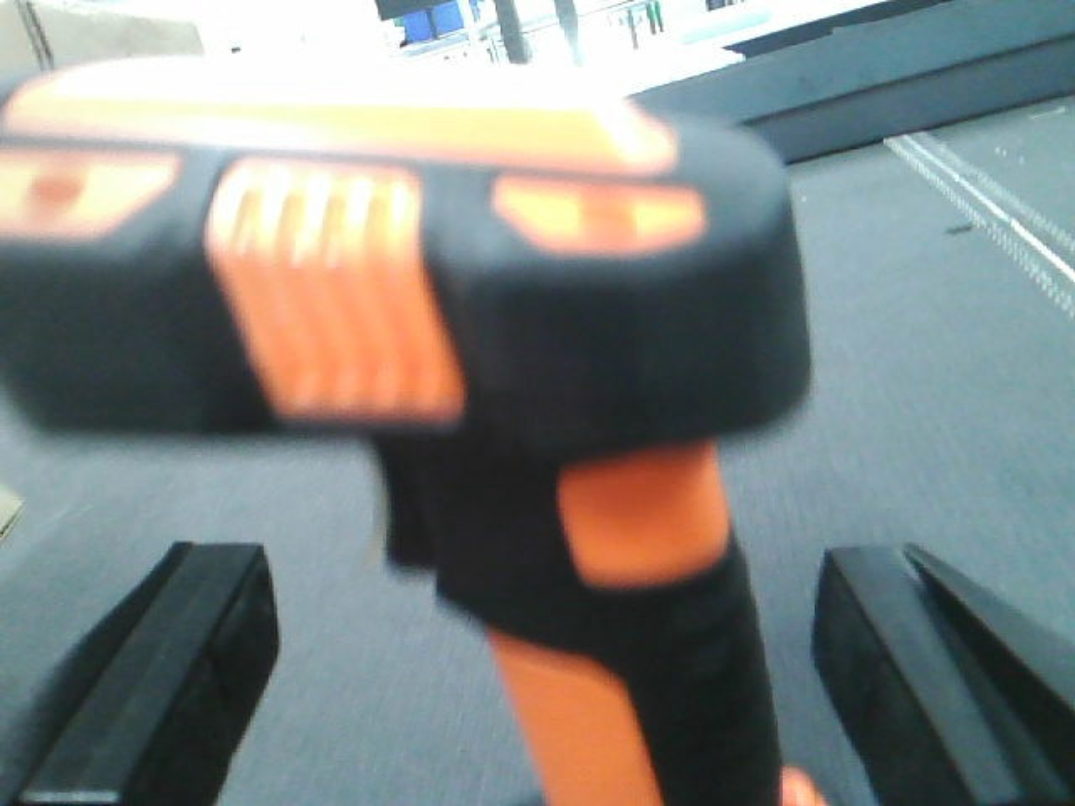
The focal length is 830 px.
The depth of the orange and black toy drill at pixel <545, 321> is 8.6 centimeters.
